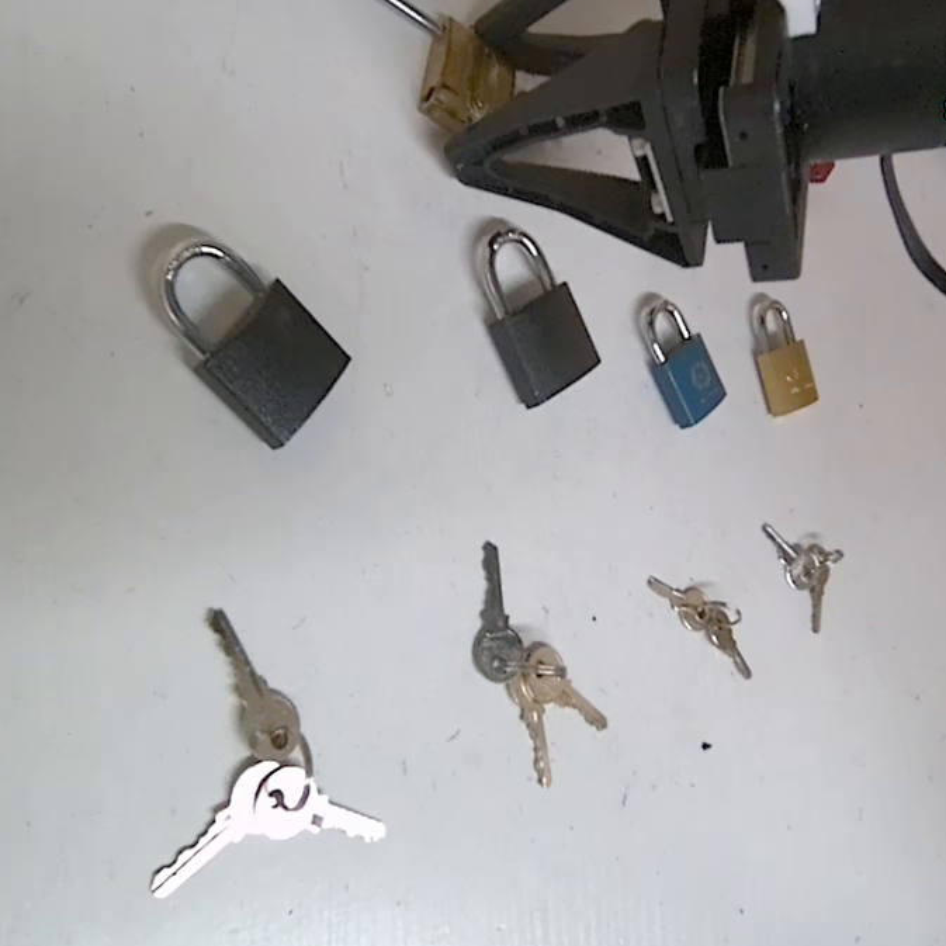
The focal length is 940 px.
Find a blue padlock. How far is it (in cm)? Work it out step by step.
Location: (689, 385)
Edge pixels: (654, 298), (703, 418)
Size in the image = √((703 - 654)² + (418 - 298)²) = 130 px
Real size ≈ 4.4 cm
Depth = focal length · real size / size in the image = 940 · 4.4 / 130 = 31.8 cm
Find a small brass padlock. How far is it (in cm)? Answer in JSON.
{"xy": [782, 356], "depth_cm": 37.2}
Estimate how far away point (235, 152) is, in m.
0.254
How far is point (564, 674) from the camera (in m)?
0.299
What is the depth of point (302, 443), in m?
0.258
